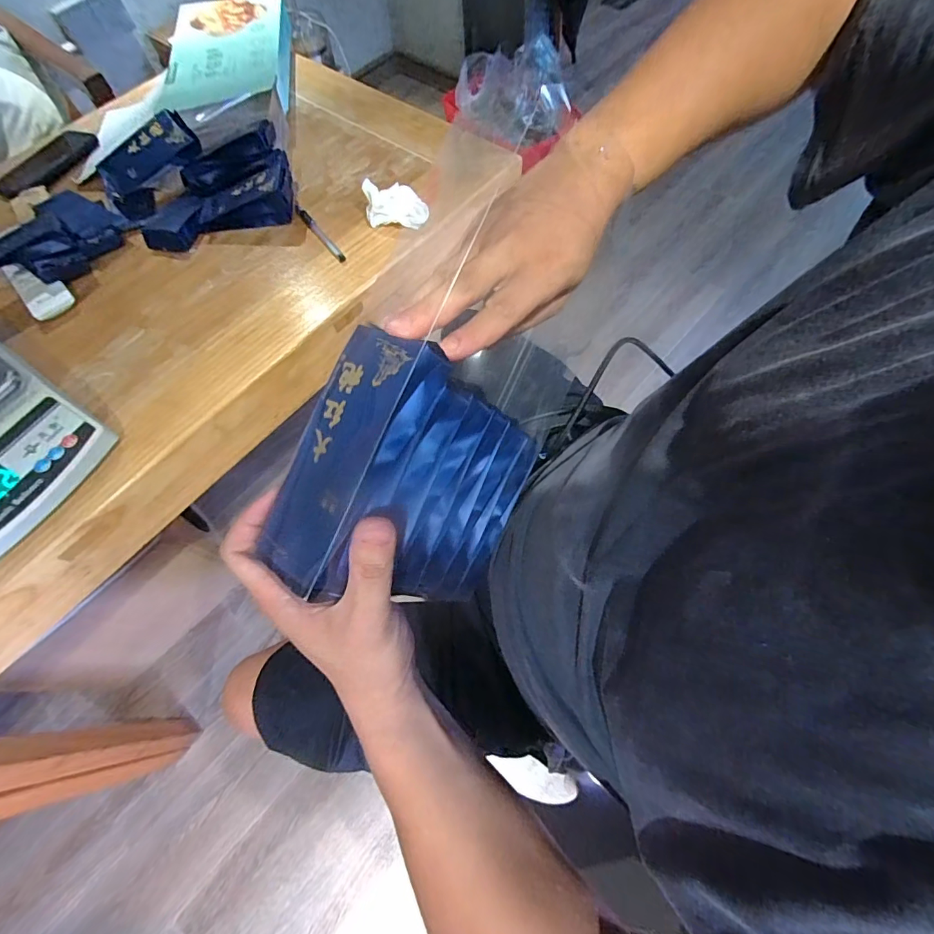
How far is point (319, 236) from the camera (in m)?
0.612
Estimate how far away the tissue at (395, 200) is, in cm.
60.5
